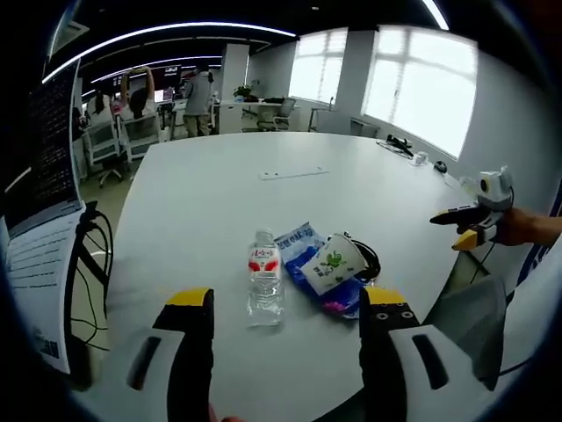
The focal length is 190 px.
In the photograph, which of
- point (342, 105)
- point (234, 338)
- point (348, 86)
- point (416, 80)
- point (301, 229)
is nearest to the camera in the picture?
point (234, 338)

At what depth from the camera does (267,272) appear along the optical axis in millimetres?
249

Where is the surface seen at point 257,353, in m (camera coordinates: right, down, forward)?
(-0.039, 0.197, 0.194)

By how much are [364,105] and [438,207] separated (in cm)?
264.4

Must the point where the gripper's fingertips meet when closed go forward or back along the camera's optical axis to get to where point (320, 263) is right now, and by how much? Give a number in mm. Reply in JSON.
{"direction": "forward", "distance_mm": 123}

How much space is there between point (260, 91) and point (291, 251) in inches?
255.58

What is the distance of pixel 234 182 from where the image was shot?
544 millimetres

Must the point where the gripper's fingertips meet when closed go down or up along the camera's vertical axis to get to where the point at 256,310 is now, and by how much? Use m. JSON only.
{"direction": "down", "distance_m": 0.100}

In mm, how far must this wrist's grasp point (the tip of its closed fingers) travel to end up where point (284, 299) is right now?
175

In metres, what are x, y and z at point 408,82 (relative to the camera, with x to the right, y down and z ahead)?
(1.755, -1.812, 1.743)

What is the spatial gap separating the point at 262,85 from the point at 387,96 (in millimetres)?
4511

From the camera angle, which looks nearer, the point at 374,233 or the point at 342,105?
the point at 374,233

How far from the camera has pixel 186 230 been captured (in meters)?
0.36

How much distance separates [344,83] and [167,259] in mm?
3638

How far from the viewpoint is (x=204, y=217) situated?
40.2cm

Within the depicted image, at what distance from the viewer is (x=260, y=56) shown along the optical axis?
4.82m

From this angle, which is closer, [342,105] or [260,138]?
[260,138]

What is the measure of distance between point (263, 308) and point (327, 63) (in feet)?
13.87

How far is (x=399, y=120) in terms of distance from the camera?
2130mm

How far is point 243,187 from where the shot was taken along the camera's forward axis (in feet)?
1.73

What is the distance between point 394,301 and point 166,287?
0.32 m

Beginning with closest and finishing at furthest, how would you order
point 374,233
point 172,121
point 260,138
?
point 374,233 < point 260,138 < point 172,121

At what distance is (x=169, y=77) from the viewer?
2015 millimetres

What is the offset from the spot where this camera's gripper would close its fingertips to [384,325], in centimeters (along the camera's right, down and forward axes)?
(4.4, -0.1, -6.6)

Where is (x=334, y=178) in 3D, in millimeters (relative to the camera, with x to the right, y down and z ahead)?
(176, -110, 662)

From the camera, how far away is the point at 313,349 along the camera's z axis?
20.7cm

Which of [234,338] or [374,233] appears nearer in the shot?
[234,338]
